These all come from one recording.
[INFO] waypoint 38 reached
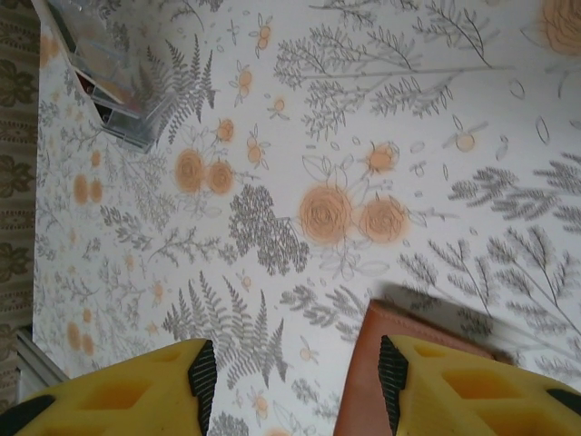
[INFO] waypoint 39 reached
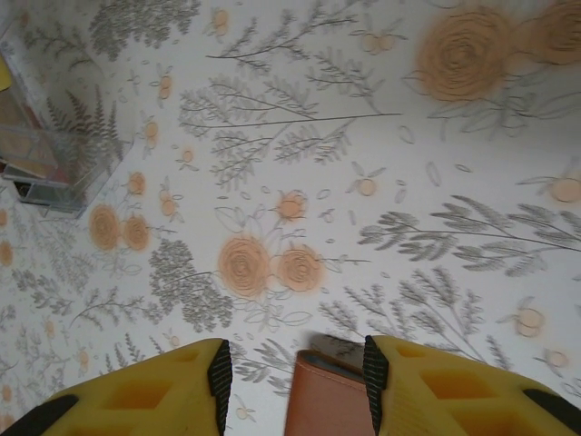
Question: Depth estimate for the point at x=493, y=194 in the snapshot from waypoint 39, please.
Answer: 7 in or so.

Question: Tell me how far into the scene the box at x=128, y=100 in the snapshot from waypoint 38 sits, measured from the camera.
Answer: 12 in or so.

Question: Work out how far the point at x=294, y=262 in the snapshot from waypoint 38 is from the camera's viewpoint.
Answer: Depth: 10 in.

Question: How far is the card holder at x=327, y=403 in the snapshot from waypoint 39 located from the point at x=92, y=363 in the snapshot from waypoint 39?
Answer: Roughly 10 in.

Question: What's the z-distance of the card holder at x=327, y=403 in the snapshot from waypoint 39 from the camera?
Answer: Looks like 8 in.

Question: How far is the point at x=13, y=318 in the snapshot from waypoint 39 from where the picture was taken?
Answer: The point at x=13, y=318 in the snapshot from waypoint 39 sits about 15 in away.

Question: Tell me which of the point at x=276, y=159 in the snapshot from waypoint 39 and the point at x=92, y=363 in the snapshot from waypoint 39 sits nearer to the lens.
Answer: I'd say the point at x=276, y=159 in the snapshot from waypoint 39.

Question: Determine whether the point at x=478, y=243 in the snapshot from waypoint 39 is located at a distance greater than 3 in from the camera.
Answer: yes

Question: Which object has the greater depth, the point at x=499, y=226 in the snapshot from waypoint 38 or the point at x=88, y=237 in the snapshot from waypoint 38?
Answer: That would be the point at x=88, y=237 in the snapshot from waypoint 38.

